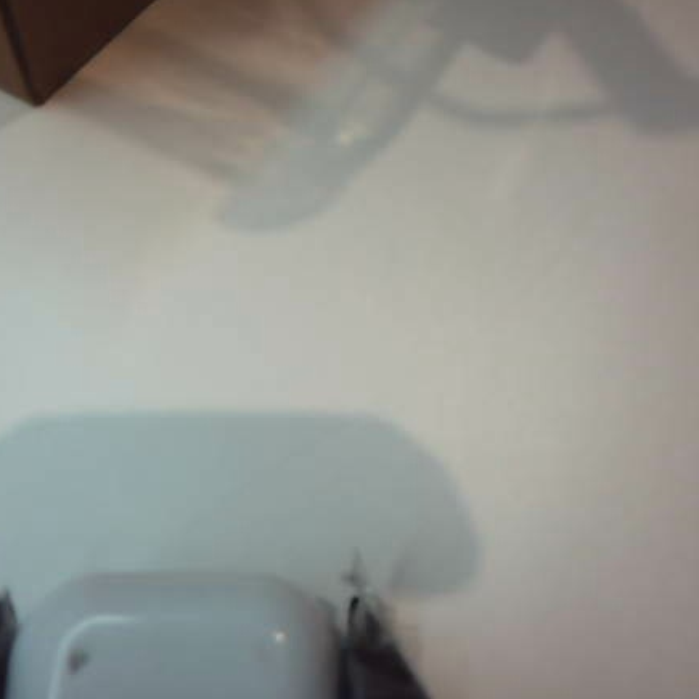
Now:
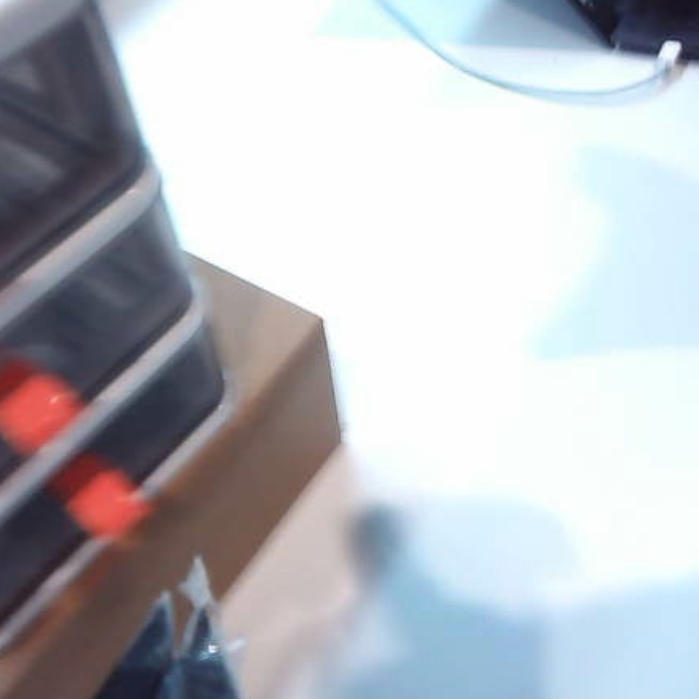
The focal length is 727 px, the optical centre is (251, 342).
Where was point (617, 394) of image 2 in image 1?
out of view
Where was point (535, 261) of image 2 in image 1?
out of view
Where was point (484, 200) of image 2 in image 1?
out of view
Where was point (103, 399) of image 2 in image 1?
out of view
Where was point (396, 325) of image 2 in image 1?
out of view
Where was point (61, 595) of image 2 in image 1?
out of view
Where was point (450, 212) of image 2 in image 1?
out of view
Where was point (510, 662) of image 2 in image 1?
out of view
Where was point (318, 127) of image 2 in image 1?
out of view
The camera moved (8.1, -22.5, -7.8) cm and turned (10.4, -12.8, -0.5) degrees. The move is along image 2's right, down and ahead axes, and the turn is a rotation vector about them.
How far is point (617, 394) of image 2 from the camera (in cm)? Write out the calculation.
Same point in image 1: out of view, so can't triangulate
Depth by eye ≈ 33.5 cm
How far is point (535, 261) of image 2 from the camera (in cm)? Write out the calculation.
Same point in image 1: out of view, so can't triangulate
Depth by eye ≈ 39.0 cm
